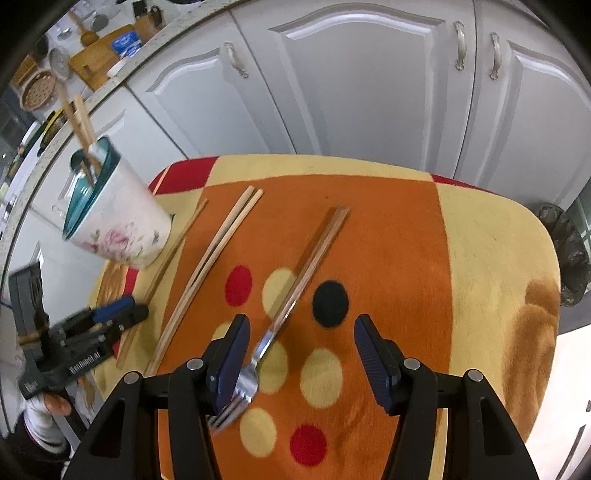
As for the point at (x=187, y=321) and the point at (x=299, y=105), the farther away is the point at (x=299, y=105).
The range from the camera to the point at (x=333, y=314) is 15.6 cm.
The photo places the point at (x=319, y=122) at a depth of 47.8 cm.
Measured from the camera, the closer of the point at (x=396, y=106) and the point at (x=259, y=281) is the point at (x=259, y=281).
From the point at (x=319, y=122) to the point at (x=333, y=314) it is 49.7 cm.
